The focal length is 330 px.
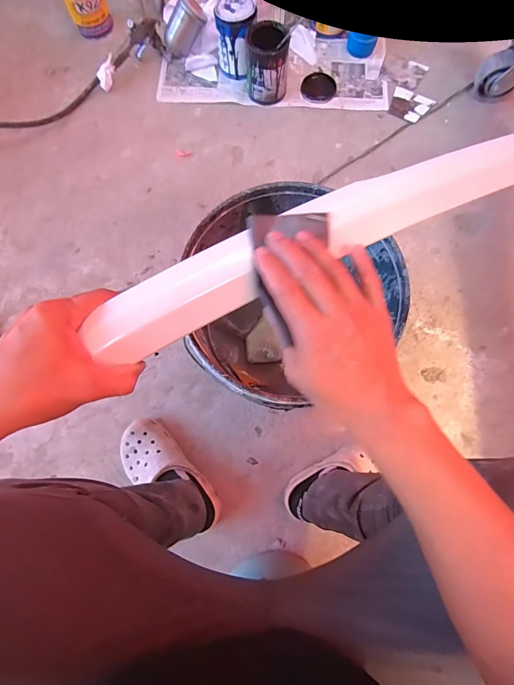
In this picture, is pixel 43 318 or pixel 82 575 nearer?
pixel 43 318

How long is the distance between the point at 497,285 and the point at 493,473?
605 mm

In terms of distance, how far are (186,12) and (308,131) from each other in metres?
0.42

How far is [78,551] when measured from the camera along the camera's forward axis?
29.4 centimetres

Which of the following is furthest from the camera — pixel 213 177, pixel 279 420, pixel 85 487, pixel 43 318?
pixel 213 177

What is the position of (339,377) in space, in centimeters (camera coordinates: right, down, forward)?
(6.0, 2.6, 24.3)

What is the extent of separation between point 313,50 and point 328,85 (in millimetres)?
121

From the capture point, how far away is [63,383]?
0.757 feet

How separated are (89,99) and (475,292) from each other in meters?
1.10

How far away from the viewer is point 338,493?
50.6cm

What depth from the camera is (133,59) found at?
925mm

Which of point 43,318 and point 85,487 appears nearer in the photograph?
point 43,318

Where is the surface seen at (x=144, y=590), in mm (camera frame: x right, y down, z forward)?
(-105, 231, 311)

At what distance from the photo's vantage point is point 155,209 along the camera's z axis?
0.83m

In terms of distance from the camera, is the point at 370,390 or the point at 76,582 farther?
the point at 76,582

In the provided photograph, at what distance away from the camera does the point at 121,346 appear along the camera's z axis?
26.1cm

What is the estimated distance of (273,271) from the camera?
25.2 cm

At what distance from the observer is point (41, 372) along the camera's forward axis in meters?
0.22

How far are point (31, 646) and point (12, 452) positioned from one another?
0.54 meters

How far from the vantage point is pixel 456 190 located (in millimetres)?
319

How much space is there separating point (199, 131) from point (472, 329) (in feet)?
2.76

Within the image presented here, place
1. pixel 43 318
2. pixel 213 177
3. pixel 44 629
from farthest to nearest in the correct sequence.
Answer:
1. pixel 213 177
2. pixel 44 629
3. pixel 43 318

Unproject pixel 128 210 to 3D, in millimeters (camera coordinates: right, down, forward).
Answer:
(-320, -329, 833)
